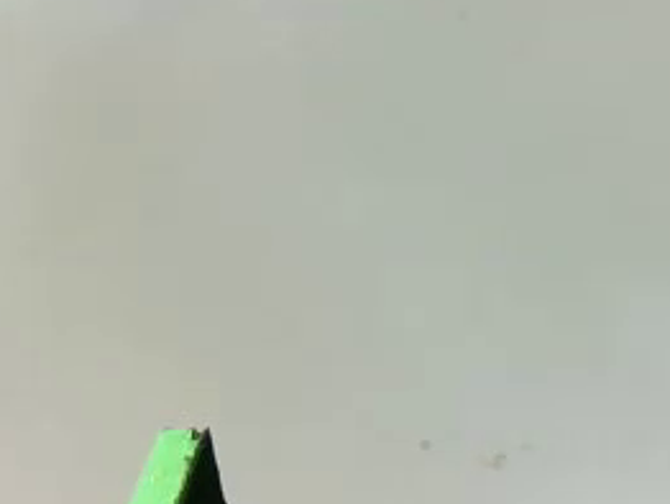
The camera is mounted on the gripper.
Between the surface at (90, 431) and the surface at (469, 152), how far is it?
18.8 cm
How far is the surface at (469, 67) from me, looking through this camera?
37.9 cm
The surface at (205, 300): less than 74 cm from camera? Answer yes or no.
Yes
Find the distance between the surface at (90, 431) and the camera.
36.6 cm
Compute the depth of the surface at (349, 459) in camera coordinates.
31.8 cm
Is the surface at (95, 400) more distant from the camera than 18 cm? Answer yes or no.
Yes
